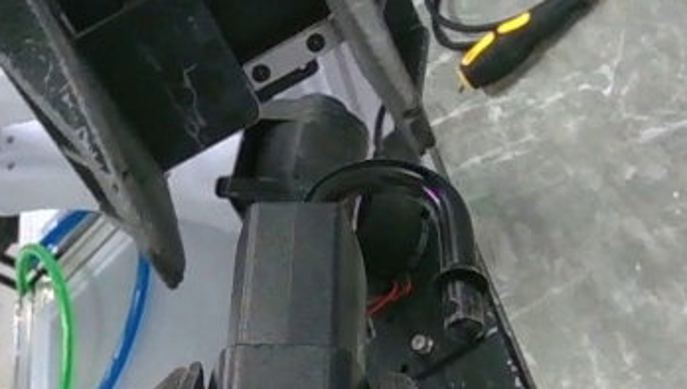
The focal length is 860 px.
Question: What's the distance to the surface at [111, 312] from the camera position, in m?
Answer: approximately 0.851 m

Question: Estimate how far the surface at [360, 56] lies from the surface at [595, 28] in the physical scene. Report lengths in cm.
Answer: approximately 39.5 cm

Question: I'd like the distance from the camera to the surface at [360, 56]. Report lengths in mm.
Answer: approximately 211 mm

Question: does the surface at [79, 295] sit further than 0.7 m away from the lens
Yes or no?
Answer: yes

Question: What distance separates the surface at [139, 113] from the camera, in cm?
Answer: approximately 26.4 cm

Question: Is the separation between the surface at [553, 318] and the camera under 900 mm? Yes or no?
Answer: yes

